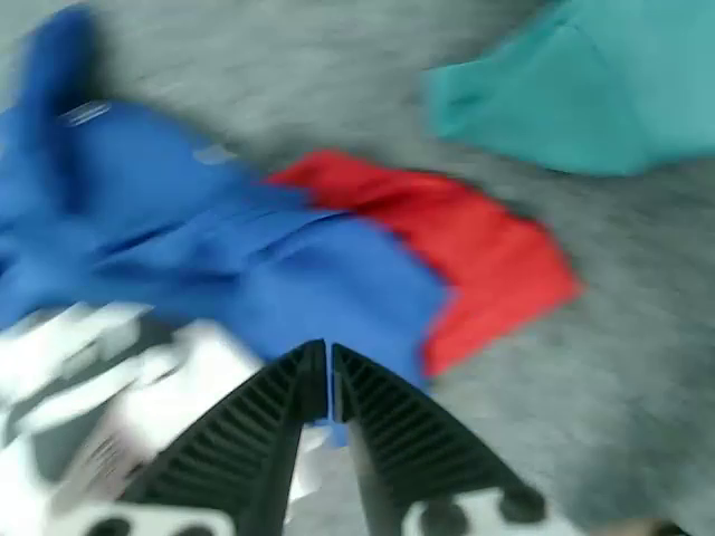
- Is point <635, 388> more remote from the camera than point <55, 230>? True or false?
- True
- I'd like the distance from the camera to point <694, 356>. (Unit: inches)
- Looks like 9.1 inches.
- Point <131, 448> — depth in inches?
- I'd estimate 7.7 inches.
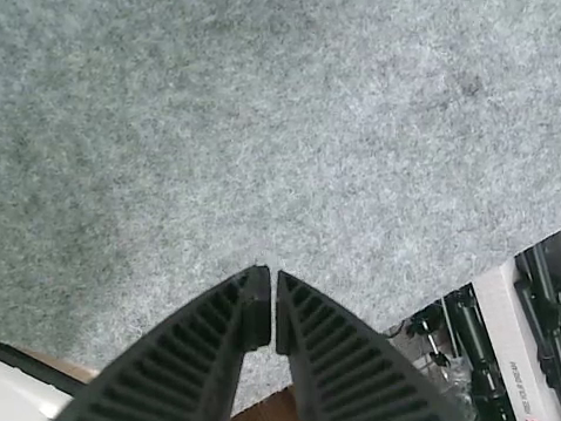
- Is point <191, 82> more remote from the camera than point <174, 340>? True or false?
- True
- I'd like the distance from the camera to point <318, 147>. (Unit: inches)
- Looks like 10.0 inches.
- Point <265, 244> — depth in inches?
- I'd estimate 10.0 inches.
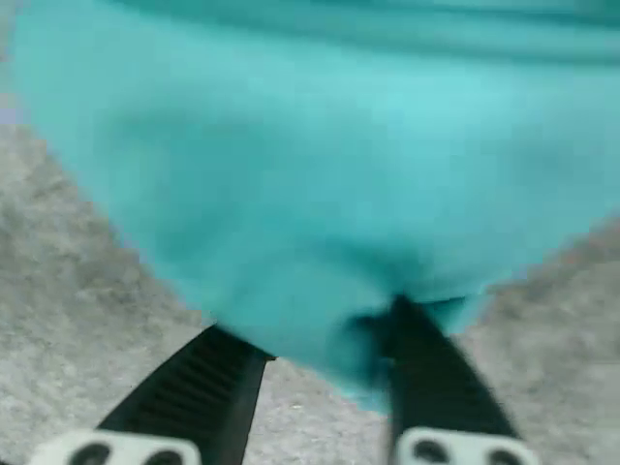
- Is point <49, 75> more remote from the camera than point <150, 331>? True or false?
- False
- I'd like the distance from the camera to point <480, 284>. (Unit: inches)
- Looks like 4.8 inches.
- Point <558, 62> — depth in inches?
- I'd estimate 3.6 inches.
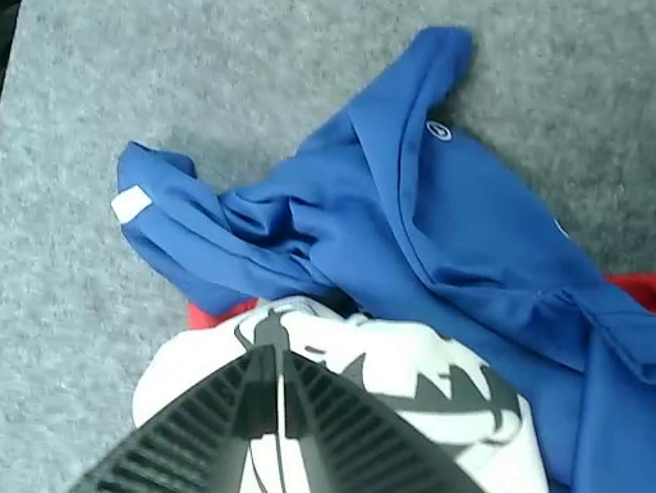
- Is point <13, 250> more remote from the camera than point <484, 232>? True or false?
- True
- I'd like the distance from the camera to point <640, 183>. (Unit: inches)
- Looks like 10.0 inches.
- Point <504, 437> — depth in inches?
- I'd estimate 7.0 inches.
